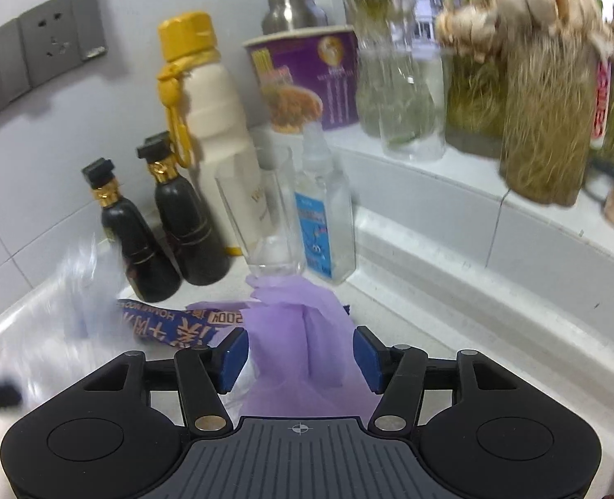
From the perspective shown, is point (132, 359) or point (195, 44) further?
point (195, 44)

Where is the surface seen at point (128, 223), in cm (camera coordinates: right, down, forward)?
(-14.8, -2.3, 22.5)

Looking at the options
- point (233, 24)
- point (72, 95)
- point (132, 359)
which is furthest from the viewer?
point (233, 24)

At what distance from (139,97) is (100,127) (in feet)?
0.15

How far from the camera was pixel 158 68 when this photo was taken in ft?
0.76

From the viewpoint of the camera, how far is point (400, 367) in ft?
0.26

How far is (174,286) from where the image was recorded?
27.9 centimetres

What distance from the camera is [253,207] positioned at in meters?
0.26

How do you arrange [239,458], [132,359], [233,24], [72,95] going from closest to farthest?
1. [239,458]
2. [132,359]
3. [72,95]
4. [233,24]

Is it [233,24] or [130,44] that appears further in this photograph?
[233,24]

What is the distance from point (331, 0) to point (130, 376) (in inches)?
16.44

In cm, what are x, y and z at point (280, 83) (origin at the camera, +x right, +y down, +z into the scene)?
(-2.2, -14.2, 23.5)

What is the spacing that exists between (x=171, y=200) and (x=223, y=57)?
16.0 cm

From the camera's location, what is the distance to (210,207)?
0.27 meters

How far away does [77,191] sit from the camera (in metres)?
0.23

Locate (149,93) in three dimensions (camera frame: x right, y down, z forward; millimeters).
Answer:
(-149, -151, 237)

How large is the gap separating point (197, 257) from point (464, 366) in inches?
9.52

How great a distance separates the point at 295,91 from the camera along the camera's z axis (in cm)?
23.8

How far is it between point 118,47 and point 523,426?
1.136 feet

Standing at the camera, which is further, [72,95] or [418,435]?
[72,95]

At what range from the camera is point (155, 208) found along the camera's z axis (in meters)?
0.29

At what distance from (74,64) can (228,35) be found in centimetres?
15.7

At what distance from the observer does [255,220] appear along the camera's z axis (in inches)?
10.45
